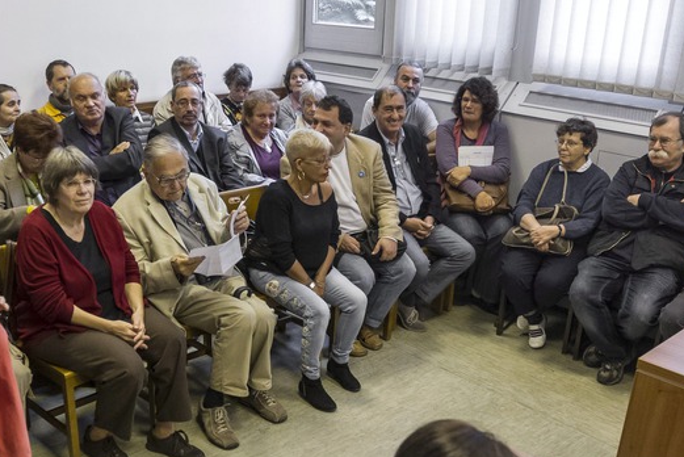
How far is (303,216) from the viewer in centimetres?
358

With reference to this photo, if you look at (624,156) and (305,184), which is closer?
(305,184)

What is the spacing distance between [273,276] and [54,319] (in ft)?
3.52

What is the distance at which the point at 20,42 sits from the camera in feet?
15.2

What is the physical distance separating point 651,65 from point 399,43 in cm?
181

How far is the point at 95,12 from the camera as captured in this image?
4.99 metres

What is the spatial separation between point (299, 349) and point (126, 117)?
1.62 metres

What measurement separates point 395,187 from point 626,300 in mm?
1344

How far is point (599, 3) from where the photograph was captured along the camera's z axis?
4.87m

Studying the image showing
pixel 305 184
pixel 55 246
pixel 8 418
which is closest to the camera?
pixel 8 418

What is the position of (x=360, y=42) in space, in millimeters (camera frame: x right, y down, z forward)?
(126, -1401, 6118)

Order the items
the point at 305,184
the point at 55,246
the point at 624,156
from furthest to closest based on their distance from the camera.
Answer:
1. the point at 624,156
2. the point at 305,184
3. the point at 55,246

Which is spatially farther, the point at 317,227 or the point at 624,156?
the point at 624,156

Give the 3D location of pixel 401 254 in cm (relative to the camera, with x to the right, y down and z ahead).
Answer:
(31, 14, 420)

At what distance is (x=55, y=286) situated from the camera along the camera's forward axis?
2.86 metres

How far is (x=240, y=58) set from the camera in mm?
6025

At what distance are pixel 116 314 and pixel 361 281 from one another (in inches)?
53.5

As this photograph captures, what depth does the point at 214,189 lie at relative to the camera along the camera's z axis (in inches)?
138

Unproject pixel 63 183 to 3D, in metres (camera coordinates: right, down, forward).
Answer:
(-1.03, -0.17, 2.86)

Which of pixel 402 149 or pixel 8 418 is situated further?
pixel 402 149

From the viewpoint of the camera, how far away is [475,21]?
542cm

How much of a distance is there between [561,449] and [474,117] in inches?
84.4

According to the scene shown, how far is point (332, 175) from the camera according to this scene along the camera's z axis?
4122 millimetres
